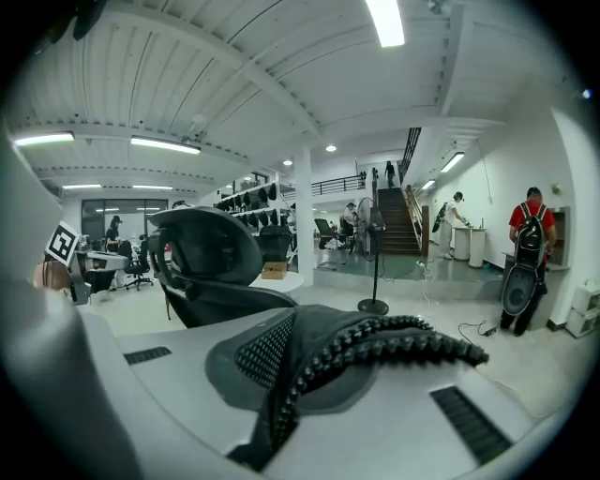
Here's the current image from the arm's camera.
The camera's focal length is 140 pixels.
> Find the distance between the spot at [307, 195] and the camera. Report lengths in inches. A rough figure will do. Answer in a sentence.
The range from the camera to the spot at [307, 195] is 97 inches.
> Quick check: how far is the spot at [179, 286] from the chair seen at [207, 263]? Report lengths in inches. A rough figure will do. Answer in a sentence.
The segment joining the spot at [179, 286] and the chair seen at [207, 263] has a length of 3 inches.
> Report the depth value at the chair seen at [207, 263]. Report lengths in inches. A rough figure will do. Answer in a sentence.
The camera is separated from the chair seen at [207, 263] by 11 inches.
